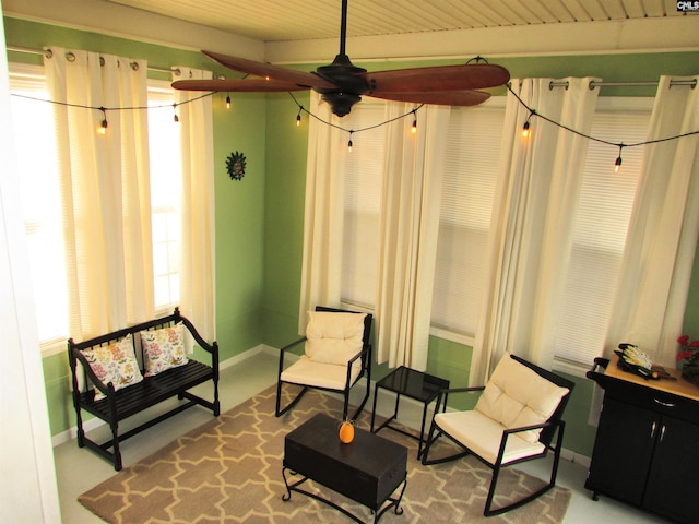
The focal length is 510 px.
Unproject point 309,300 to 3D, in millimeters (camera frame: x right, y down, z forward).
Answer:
(-373, 362, 4750)

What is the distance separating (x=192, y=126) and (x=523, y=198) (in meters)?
2.63

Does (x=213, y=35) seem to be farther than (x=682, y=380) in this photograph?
Yes

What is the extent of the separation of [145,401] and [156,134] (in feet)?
6.65

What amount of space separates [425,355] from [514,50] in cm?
239

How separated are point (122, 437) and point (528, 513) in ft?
9.09

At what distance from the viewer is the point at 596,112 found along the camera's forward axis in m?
3.34

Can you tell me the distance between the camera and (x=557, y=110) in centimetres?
336

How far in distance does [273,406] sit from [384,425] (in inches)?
37.6

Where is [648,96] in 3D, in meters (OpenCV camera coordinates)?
(1.85, -1.03, 3.15)

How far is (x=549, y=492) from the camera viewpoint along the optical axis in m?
3.44

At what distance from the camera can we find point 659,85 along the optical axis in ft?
9.89

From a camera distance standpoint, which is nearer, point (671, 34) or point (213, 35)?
point (671, 34)

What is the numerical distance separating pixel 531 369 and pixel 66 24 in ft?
12.6

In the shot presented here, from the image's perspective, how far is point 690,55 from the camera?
298 centimetres

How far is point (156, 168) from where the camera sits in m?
4.07

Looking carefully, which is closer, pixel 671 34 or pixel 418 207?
pixel 671 34

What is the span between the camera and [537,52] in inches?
134

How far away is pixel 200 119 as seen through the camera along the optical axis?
412cm

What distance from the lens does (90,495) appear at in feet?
10.4

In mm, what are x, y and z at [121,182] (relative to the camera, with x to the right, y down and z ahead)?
(-1638, -570, 3656)
